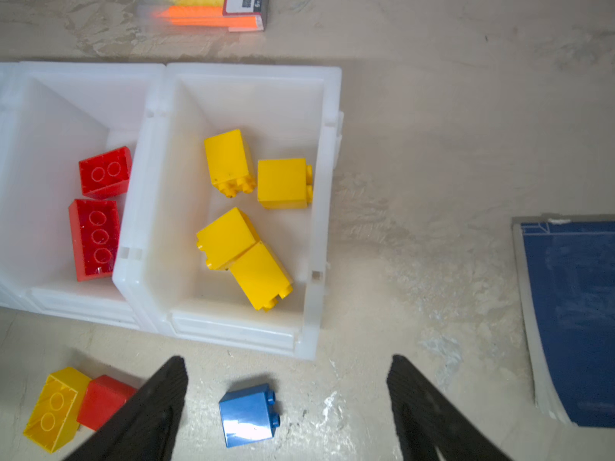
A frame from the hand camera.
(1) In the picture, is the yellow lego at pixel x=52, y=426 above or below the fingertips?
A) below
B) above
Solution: A) below
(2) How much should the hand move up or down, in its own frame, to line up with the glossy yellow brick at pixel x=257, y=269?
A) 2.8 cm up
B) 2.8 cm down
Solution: B) 2.8 cm down
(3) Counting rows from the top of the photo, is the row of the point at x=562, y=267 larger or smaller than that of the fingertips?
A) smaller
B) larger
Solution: A) smaller
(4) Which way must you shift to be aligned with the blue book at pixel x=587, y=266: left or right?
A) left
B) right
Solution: B) right
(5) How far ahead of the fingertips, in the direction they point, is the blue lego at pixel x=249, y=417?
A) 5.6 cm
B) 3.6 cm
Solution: A) 5.6 cm
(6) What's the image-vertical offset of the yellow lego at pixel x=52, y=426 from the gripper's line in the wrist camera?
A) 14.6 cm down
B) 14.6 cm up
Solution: A) 14.6 cm down
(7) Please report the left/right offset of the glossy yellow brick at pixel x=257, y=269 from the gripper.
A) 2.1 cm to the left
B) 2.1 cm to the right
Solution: A) 2.1 cm to the left
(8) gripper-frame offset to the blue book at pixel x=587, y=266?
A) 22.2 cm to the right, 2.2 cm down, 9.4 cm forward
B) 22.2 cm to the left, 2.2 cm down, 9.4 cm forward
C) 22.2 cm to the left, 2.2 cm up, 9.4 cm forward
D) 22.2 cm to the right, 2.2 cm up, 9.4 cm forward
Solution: A) 22.2 cm to the right, 2.2 cm down, 9.4 cm forward
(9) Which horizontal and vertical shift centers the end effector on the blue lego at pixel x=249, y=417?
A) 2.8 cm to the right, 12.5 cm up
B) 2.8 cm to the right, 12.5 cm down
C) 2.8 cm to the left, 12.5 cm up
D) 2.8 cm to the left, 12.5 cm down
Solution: D) 2.8 cm to the left, 12.5 cm down
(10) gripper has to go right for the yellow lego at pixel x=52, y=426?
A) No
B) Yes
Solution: A) No
